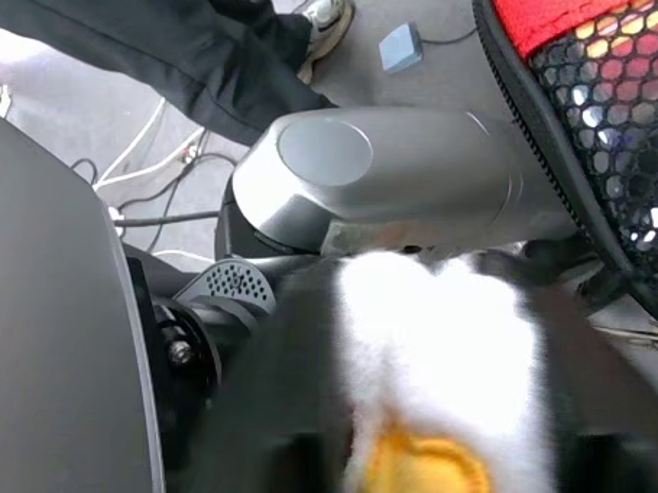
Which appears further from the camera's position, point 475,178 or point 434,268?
point 475,178

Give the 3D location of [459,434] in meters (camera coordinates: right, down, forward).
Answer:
(0.015, 0.021, 0.064)

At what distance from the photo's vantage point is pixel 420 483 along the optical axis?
6.4 centimetres

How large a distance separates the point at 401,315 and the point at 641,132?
10.4cm

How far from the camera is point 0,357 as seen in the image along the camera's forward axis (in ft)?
0.345

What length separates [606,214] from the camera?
14.3 cm

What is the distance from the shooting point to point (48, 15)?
637 mm

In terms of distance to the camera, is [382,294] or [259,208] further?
[259,208]

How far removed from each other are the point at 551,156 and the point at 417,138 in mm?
171

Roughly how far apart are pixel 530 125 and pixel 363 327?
109mm

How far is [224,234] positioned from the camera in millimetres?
310

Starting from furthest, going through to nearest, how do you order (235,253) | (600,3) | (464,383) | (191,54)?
1. (191,54)
2. (235,253)
3. (600,3)
4. (464,383)

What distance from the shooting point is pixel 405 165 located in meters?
0.307

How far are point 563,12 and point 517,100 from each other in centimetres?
2.6

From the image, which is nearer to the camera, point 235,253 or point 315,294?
point 315,294

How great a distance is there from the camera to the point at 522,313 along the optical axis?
70 millimetres

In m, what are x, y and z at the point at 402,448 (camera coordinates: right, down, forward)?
(0.009, 0.023, 0.065)

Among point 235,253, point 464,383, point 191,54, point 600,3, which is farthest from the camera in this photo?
point 191,54

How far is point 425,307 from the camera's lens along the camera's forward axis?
0.072m

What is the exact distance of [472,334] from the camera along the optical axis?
0.225 feet

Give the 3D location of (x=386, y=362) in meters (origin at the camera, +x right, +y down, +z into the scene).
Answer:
(0.007, 0.014, 0.069)
